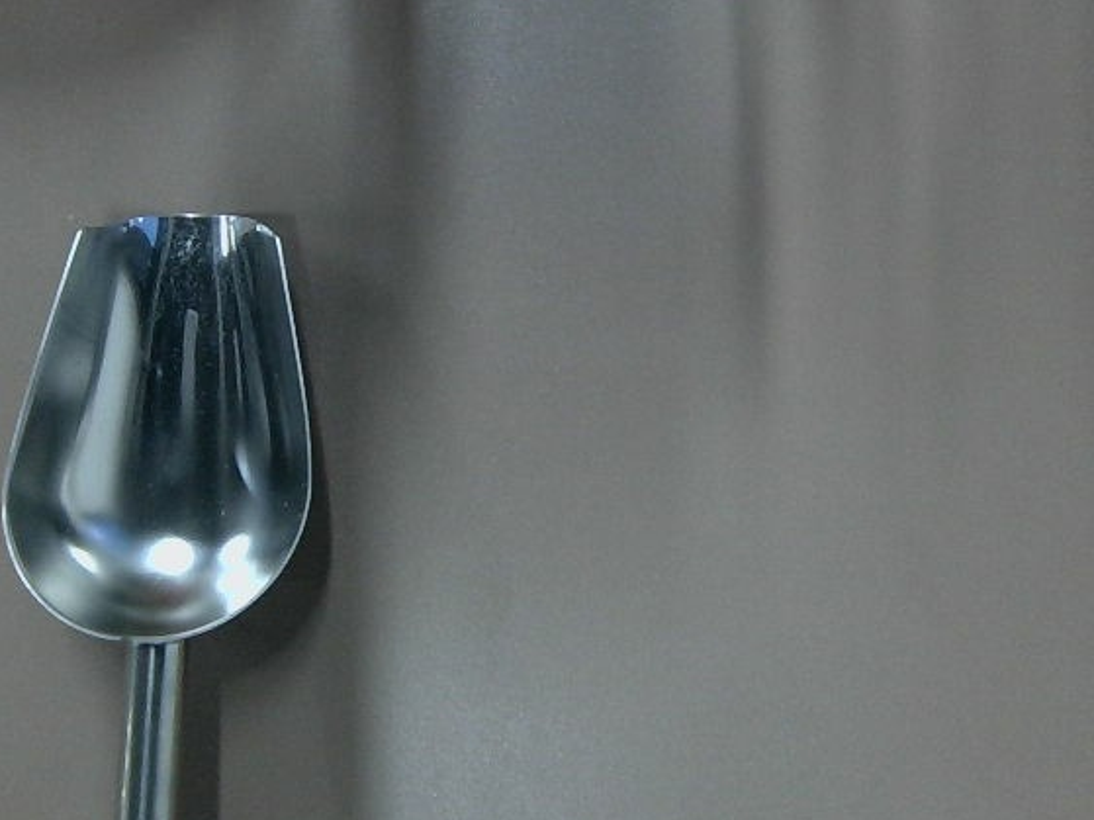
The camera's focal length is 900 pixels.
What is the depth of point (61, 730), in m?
0.322
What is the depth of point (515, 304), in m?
0.327
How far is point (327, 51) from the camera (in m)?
0.326
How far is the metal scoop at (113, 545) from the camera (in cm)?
26.7
